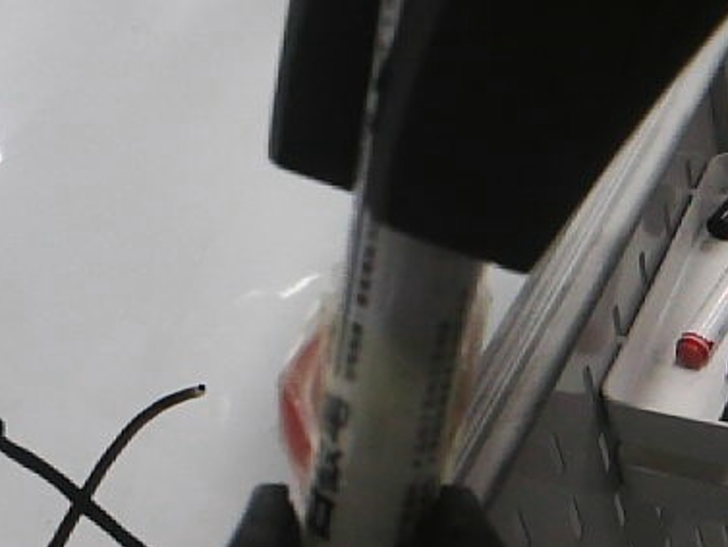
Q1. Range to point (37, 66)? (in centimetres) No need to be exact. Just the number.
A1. 25

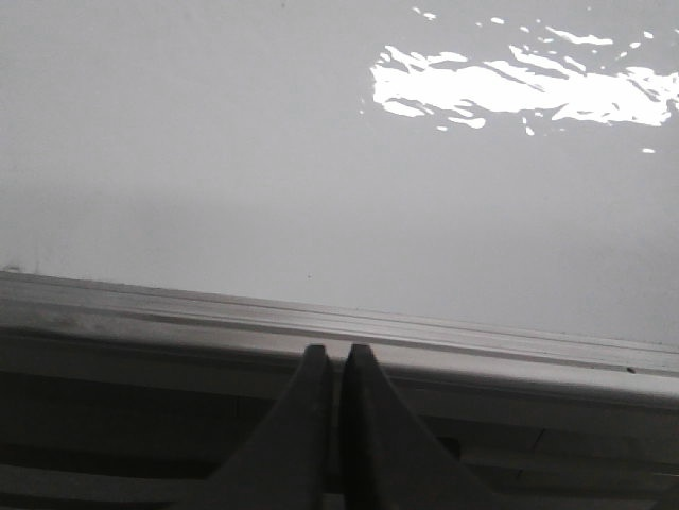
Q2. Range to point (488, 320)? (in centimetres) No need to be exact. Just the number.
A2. 19

